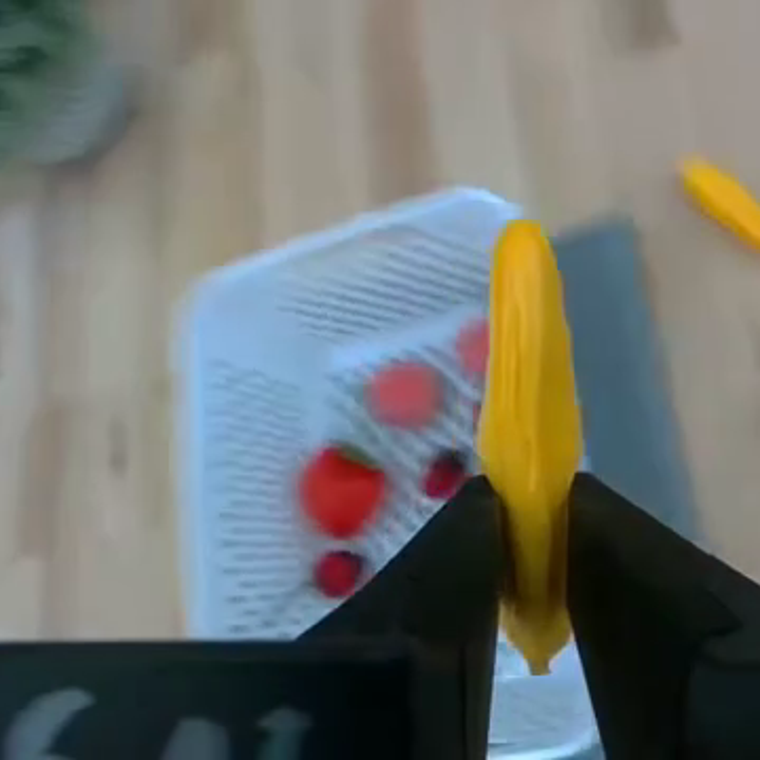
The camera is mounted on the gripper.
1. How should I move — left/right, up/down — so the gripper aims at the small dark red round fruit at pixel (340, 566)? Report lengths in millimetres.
65 mm to the left, 123 mm down
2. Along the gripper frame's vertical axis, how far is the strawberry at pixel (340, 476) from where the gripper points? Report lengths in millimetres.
82 mm down
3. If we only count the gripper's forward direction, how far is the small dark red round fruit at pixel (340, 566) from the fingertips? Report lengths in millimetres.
161 mm
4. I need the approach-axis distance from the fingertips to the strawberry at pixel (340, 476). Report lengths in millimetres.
169 mm
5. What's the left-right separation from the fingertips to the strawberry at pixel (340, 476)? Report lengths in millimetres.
64 mm to the left
